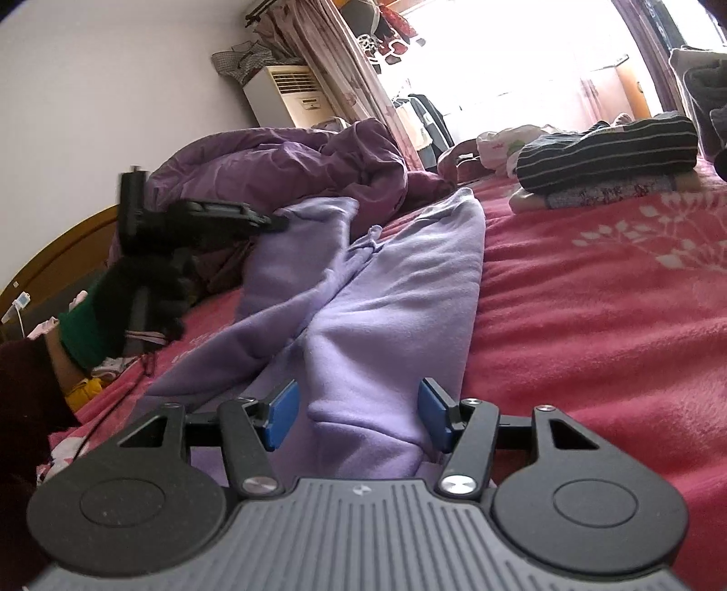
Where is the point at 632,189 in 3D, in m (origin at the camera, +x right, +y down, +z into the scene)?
(0.247, -0.106, 0.218)

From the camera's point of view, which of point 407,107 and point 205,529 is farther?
point 407,107

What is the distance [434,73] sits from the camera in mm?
2719

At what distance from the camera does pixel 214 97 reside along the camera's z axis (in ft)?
5.87

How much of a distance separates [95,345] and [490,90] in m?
3.54

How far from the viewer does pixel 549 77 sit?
226.9cm

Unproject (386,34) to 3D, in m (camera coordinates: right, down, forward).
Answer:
(0.209, -2.161, 2.037)

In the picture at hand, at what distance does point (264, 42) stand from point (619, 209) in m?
2.78

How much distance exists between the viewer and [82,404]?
1.464ft

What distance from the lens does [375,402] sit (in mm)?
132

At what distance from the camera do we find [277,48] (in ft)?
6.35

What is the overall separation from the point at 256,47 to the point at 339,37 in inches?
24.87

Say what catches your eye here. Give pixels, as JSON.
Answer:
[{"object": "lavender fleece garment", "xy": [386, 282]}]

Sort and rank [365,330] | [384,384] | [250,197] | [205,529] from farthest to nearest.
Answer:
[250,197], [365,330], [384,384], [205,529]

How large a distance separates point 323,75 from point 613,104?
2.63m

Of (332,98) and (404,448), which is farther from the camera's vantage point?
(332,98)

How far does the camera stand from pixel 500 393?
0.447 feet

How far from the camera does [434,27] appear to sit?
2.44 m
